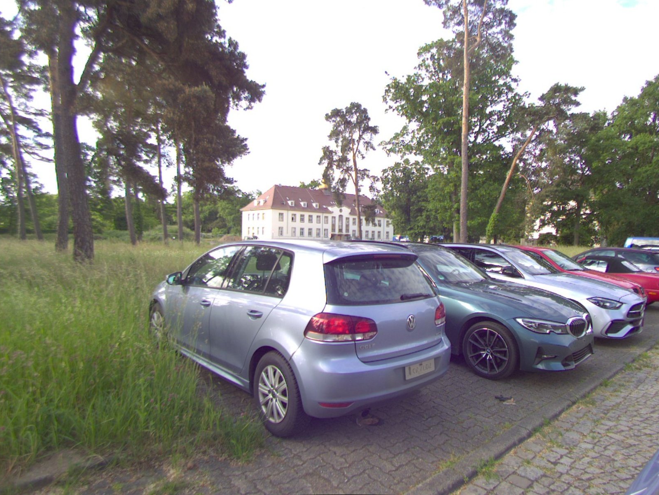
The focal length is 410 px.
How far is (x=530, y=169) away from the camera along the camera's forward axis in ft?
160

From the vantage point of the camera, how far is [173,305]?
4.70m

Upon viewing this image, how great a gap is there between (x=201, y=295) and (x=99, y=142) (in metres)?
8.29

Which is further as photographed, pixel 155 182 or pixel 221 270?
pixel 155 182

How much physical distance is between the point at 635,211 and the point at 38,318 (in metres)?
64.6

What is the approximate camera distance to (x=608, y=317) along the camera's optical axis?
600 cm

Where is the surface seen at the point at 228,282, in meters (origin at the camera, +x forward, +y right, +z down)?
(3.99, -0.97, 0.32)

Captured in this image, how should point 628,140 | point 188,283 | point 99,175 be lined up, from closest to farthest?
point 188,283 < point 99,175 < point 628,140

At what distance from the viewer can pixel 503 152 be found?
55.0 m

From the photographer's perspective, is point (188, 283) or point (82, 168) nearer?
point (188, 283)

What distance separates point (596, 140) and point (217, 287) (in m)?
61.7

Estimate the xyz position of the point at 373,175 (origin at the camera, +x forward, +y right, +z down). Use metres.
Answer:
(61.40, 6.71, -10.45)

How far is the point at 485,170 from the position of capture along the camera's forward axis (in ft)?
164

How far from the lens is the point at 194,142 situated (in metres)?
8.37

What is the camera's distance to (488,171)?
164ft

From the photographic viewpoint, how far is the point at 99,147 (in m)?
9.62

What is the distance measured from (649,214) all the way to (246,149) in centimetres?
7167

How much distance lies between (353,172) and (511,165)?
914 inches

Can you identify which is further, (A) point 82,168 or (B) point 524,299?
(A) point 82,168

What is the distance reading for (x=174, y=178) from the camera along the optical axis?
7.60m

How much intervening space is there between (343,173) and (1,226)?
69.5 metres

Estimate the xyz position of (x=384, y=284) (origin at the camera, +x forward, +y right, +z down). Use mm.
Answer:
(3592, 491, 313)

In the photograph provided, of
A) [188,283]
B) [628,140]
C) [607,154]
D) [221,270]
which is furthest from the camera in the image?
[607,154]
